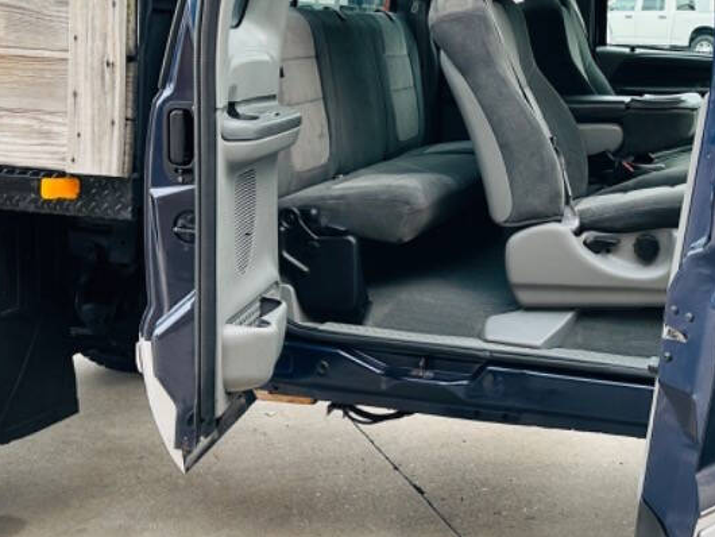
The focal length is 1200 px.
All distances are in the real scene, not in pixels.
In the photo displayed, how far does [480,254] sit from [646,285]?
3.37 feet

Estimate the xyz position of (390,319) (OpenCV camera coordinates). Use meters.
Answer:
(0.10, 0.15, 3.53)

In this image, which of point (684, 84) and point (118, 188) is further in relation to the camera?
point (684, 84)

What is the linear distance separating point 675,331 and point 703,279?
0.11m

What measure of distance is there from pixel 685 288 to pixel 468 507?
1.94 metres

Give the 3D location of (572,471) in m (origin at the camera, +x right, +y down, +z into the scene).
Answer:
(0.75, 0.70, 4.16)

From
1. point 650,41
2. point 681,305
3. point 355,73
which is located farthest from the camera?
point 650,41

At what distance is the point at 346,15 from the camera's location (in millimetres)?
4233

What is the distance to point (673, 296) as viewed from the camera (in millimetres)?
2143

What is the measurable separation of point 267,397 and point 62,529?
36.0 inches

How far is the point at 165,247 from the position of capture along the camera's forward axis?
2.96 meters

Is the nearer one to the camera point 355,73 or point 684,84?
point 355,73

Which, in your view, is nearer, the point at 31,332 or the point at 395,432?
the point at 31,332

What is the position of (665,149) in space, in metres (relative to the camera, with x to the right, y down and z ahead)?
(1.36, -0.53, 5.19)

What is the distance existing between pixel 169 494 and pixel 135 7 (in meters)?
1.74

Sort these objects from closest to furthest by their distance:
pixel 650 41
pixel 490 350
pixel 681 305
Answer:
1. pixel 681 305
2. pixel 490 350
3. pixel 650 41

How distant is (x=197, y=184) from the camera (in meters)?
2.85

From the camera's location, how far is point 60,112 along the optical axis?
3045 mm

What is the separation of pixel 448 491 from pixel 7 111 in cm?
188

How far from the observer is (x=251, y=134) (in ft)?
9.85

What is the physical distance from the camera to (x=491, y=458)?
4.32 meters

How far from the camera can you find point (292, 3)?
161 inches

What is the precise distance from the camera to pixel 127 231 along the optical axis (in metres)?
3.47
